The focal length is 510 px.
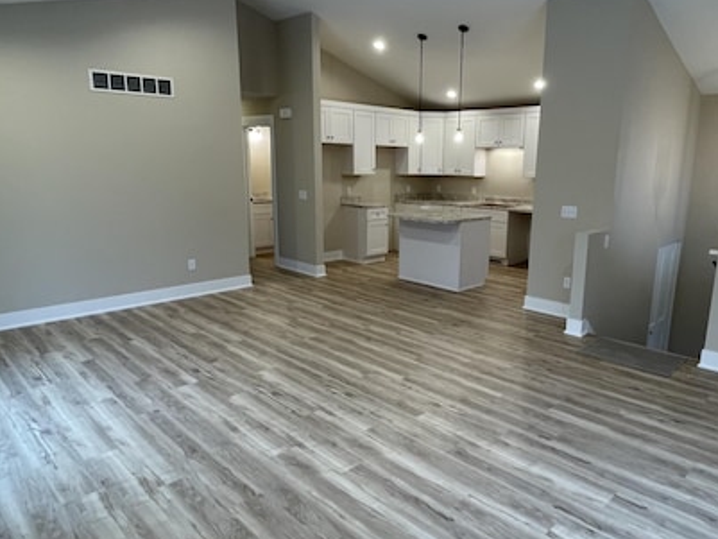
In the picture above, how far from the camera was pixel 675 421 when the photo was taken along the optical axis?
3.09m

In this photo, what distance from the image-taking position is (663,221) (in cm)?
616

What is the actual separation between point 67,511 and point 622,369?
375cm

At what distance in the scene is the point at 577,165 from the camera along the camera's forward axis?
5047 mm

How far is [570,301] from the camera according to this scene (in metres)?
4.89

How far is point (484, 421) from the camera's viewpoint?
3.18 m

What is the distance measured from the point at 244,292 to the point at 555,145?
4026mm

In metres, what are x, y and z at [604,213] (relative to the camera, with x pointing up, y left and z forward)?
(0.56, -2.47, 4.89)

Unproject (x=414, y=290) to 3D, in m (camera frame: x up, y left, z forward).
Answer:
(-0.28, -0.75, 6.53)

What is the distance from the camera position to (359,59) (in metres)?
8.13

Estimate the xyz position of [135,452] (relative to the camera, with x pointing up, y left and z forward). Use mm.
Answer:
(-1018, 1220, 2981)

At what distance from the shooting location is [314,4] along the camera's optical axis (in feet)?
21.5

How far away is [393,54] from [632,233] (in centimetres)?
436

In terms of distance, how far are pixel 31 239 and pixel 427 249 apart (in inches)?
168

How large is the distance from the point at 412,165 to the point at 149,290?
5015 millimetres

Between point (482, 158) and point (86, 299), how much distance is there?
6325 millimetres

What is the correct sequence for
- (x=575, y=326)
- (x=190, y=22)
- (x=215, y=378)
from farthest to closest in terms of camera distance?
(x=190, y=22) → (x=575, y=326) → (x=215, y=378)

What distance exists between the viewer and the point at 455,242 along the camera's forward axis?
6344 mm

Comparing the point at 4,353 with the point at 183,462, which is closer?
the point at 183,462

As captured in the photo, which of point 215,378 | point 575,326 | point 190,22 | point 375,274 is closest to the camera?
point 215,378

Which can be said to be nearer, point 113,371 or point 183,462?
point 183,462

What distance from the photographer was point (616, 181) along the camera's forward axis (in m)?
4.80

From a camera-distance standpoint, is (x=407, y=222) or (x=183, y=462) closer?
(x=183, y=462)
